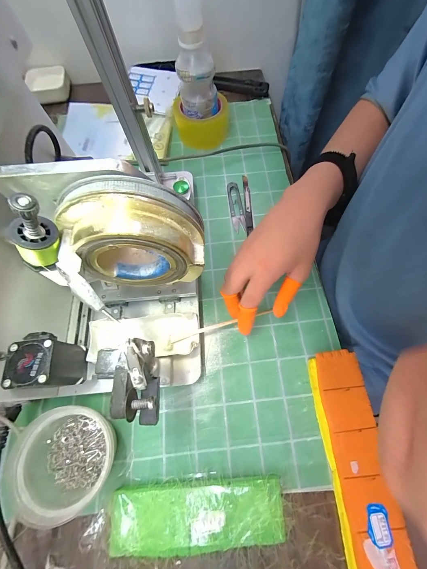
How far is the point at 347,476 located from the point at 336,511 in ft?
0.149

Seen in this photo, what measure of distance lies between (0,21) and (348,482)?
0.546 meters

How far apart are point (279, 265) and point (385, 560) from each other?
11.93 inches

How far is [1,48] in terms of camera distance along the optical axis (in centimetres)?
23.7

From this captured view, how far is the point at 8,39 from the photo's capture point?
0.790 ft

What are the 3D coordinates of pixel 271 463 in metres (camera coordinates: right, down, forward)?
(0.068, 0.206, 0.261)

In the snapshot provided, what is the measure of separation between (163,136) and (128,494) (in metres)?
0.551

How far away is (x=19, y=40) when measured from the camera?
259mm

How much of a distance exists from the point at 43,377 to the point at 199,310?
0.568ft

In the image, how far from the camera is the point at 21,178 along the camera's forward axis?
0.591ft

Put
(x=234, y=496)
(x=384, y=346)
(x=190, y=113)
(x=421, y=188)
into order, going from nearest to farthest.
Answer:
(x=421, y=188)
(x=234, y=496)
(x=384, y=346)
(x=190, y=113)

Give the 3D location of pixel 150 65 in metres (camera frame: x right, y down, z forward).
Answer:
(-0.129, -0.465, 0.532)

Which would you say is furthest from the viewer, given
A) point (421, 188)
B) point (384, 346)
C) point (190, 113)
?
point (190, 113)

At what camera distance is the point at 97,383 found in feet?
0.985

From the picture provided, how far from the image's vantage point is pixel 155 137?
18.41 inches

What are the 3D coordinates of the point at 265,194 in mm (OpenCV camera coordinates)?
(95, -157, 415)

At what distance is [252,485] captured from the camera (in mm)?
248

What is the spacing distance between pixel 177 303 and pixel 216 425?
0.161 meters

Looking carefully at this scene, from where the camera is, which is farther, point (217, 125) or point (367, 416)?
point (217, 125)

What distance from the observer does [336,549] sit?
9.13 inches

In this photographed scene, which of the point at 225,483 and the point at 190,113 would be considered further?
the point at 190,113

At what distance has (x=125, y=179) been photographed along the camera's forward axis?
0.578 ft

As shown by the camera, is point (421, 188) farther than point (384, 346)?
No
